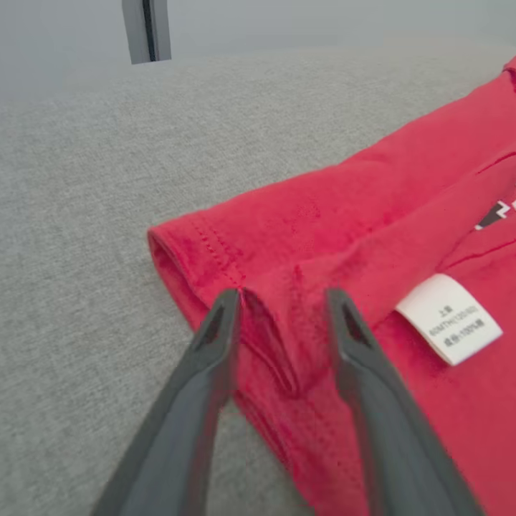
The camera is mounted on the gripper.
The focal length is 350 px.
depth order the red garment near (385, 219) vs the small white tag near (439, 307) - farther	The red garment
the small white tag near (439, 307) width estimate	3.0 cm
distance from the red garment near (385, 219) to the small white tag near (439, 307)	5.6 cm
